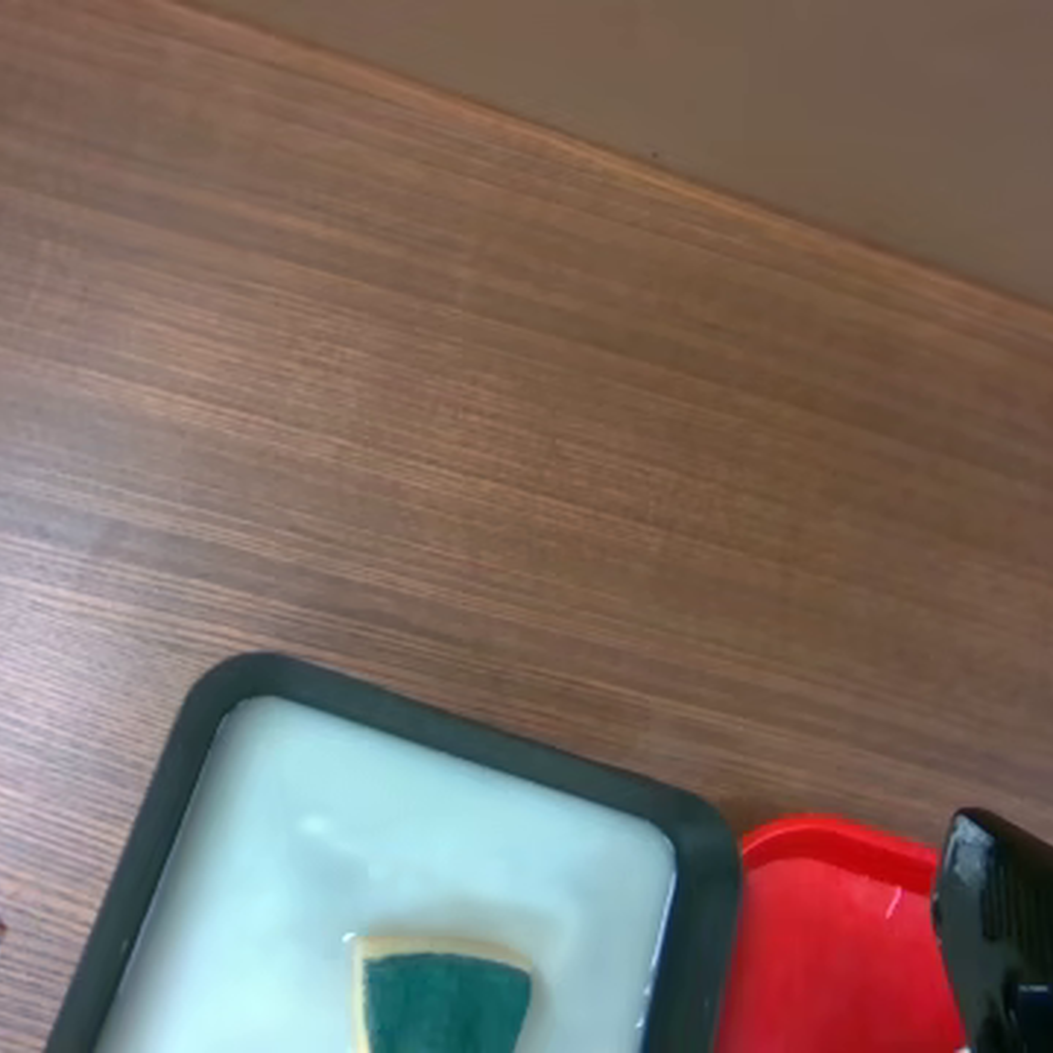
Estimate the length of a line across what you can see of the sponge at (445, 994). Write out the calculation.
True size ≈ 5.3 cm
Endpoints: (358, 994), (530, 994)
Apparent size = 530 - 358 = 172 px
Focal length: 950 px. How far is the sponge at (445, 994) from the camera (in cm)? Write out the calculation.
Depth = focal length × true size / apparent size = 950 × 5.3 / 172 = 29.3 cm
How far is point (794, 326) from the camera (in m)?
0.426
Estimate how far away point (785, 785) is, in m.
0.357
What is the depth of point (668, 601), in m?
0.375
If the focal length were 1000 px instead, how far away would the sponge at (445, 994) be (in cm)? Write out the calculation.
Depth = focal length × true size / apparent size = 1000 × 5.3 / 172 = 30.8 cm
